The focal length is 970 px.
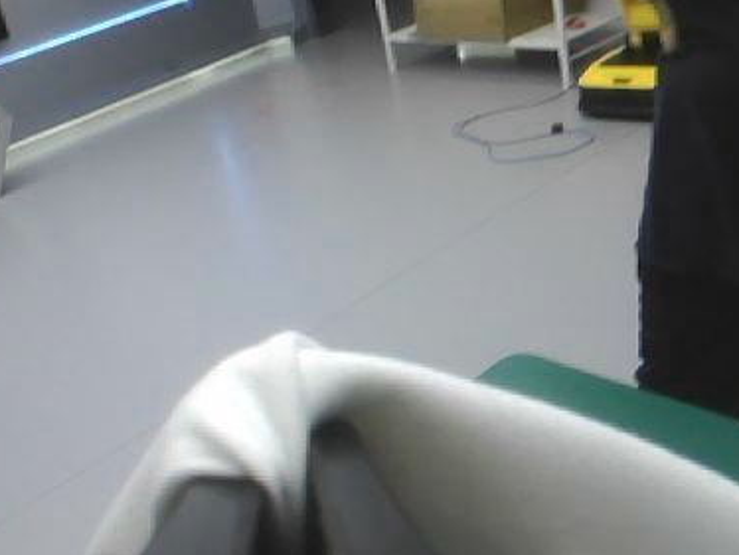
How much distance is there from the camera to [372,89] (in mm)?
5079

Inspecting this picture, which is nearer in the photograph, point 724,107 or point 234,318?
point 724,107

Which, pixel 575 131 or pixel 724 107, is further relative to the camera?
pixel 575 131

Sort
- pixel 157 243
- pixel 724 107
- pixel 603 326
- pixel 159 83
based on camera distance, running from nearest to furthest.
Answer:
pixel 724 107
pixel 603 326
pixel 157 243
pixel 159 83

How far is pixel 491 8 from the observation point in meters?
4.750

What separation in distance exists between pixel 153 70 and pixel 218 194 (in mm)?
1565

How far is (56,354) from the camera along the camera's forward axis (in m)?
3.094

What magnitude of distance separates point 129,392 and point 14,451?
1.145 feet

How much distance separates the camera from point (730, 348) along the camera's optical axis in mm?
1340

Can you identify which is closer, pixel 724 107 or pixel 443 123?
pixel 724 107

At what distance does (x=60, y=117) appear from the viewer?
16.375 ft

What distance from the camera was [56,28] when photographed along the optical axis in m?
4.824

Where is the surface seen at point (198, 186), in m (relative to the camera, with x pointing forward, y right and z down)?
(4.267, -0.757, -0.403)

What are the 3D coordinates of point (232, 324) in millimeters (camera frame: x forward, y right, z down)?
(3030, -428, 149)

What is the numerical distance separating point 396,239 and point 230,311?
0.629 m

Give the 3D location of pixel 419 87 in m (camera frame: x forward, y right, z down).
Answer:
(4.953, 0.254, -0.964)

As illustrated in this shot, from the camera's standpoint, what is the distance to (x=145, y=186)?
441.6 centimetres

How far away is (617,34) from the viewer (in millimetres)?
4483

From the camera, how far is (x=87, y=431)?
2.647 meters

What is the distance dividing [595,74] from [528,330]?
1.752 metres

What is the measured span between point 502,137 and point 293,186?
0.879 m

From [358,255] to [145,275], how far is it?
812 millimetres

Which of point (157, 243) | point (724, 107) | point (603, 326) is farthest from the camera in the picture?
point (157, 243)
